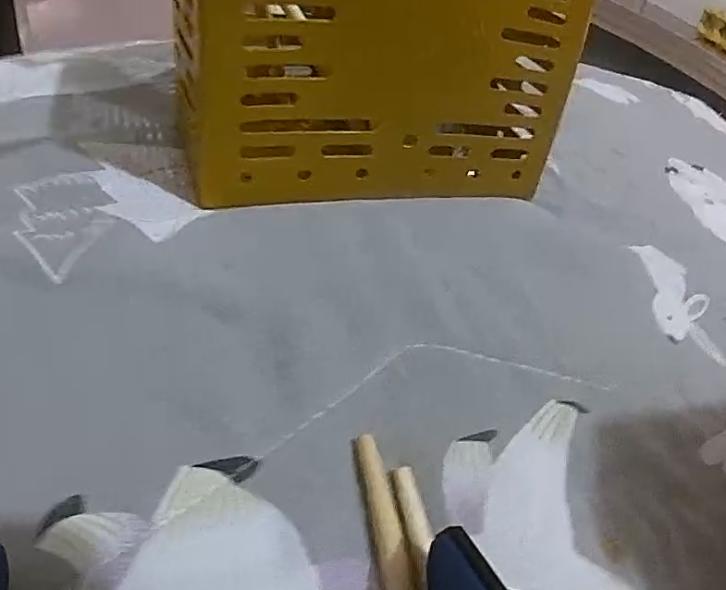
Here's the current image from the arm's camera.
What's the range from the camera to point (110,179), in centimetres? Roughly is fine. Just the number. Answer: 20
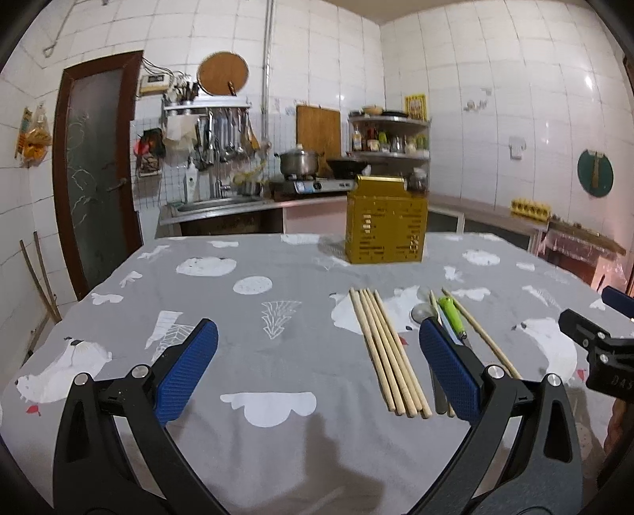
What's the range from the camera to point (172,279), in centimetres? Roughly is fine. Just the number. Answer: 37
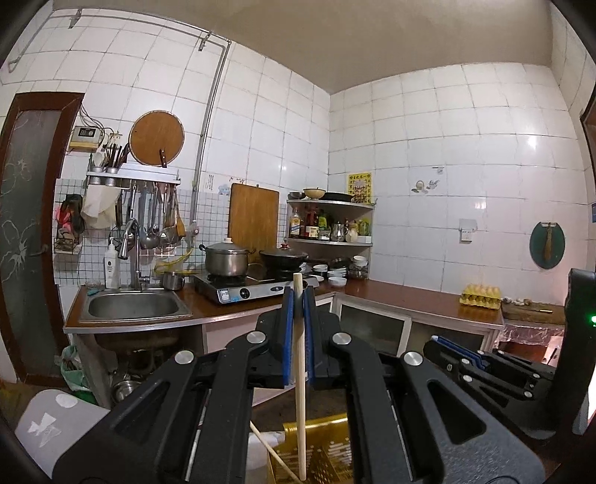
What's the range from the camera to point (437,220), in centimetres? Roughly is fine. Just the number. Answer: 154
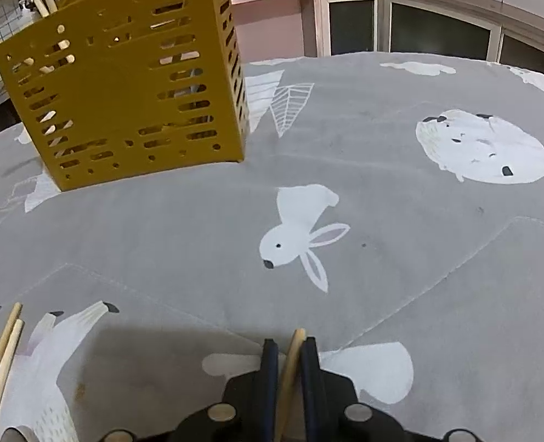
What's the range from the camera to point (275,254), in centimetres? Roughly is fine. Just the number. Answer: 16
